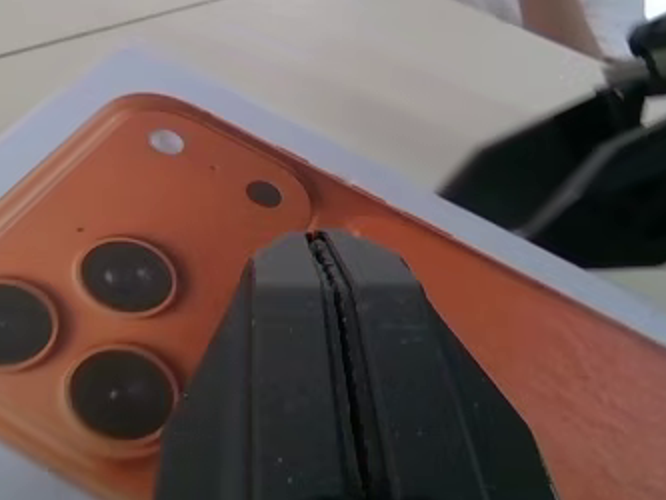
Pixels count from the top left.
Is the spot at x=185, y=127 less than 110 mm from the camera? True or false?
false
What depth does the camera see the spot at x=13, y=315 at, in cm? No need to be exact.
Approximately 11 cm.
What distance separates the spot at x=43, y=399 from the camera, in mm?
Looks like 102 mm.
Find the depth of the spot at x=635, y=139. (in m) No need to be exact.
Estimated at 0.19 m.
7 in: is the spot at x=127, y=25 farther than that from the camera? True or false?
true
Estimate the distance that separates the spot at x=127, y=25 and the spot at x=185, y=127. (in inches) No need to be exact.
About 8 in.
